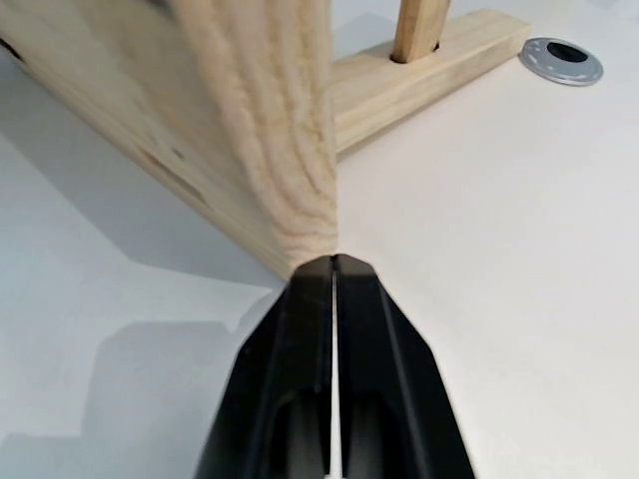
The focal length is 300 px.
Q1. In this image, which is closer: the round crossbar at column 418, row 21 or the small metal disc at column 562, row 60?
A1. The round crossbar

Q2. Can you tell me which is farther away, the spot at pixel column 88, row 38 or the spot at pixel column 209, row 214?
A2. The spot at pixel column 209, row 214

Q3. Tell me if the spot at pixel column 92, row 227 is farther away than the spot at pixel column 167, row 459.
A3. Yes

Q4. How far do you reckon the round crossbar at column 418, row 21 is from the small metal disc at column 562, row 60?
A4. 5.7 inches

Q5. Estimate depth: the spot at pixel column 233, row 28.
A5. 2.2 inches

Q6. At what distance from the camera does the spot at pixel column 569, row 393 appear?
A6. 4.2 inches

